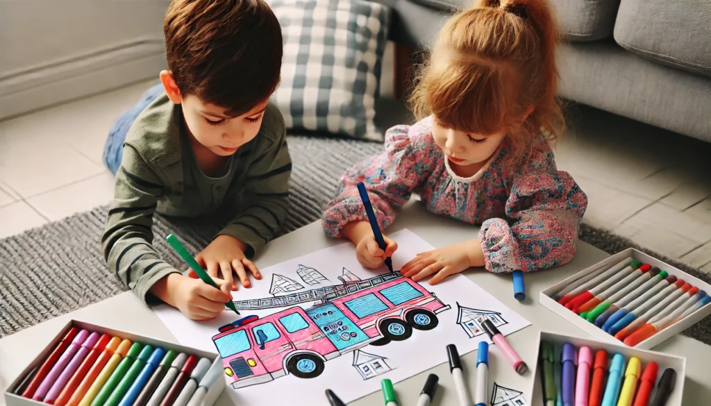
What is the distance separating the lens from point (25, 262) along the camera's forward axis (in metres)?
1.08

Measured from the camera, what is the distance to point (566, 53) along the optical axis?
1.31 metres

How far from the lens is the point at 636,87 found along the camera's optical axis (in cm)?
123

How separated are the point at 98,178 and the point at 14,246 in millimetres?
277

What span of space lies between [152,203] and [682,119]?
0.89 m

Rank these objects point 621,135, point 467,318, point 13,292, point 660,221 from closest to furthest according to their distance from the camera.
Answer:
point 467,318, point 13,292, point 660,221, point 621,135

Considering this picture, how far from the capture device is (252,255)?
961 millimetres

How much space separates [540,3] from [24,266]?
0.85 meters

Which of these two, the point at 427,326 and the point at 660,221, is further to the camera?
the point at 660,221

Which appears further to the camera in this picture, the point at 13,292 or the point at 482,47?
the point at 13,292

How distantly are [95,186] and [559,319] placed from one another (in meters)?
0.93

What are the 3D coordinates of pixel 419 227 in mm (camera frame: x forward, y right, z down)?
(1010, 94, 37)

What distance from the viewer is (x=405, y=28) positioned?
5.02 feet

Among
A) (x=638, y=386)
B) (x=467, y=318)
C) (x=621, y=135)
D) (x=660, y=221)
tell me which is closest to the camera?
(x=638, y=386)

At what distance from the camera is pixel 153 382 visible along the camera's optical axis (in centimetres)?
68

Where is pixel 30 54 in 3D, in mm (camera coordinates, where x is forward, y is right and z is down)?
(1687, -795, -364)

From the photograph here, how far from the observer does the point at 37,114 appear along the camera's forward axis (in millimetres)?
1680

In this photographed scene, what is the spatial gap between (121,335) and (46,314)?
299 millimetres

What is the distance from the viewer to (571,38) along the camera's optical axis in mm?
1263

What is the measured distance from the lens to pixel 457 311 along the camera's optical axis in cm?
83

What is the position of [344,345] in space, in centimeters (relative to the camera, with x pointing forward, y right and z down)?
(78, -1, 16)

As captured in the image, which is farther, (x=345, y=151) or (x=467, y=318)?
(x=345, y=151)

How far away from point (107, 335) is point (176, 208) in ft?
1.32
